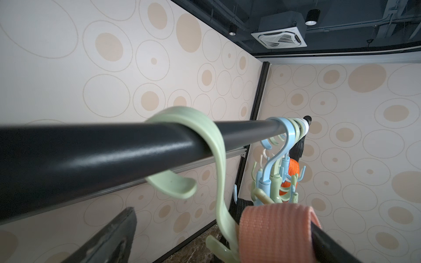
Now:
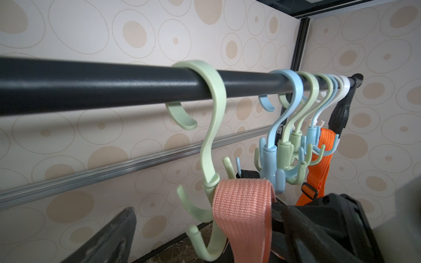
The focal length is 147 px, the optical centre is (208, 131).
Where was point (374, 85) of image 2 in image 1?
[315, 123]
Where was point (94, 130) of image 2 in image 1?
hidden
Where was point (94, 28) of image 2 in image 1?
[60, 31]
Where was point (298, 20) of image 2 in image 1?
[261, 62]
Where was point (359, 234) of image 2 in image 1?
moved
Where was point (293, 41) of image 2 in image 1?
[256, 78]
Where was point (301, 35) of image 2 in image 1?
[263, 75]
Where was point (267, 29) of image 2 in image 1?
[237, 65]
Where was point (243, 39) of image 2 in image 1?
[217, 70]
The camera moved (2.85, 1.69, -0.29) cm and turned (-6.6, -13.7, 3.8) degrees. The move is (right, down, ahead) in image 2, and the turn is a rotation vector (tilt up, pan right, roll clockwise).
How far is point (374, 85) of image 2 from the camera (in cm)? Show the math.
Match in image 1: (315, 123)
Lens distortion: small
With the camera's turn undone = (315, 123) rotated by (6.6, 13.7, -3.8) degrees = (383, 91)
Parallax in x = 383 - 374 = 9 px, too small to triangulate
Estimated depth: about 56.9 cm
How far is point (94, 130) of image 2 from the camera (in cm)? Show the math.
Match in image 1: hidden, so can't triangulate
Estimated depth: about 40.7 cm
